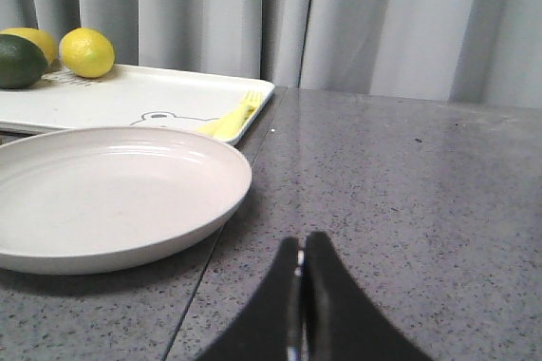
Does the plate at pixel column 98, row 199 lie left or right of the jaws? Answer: left
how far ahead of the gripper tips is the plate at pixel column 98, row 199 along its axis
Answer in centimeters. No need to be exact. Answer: 21
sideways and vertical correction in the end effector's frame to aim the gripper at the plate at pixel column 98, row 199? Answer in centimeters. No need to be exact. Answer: left by 15, down by 9
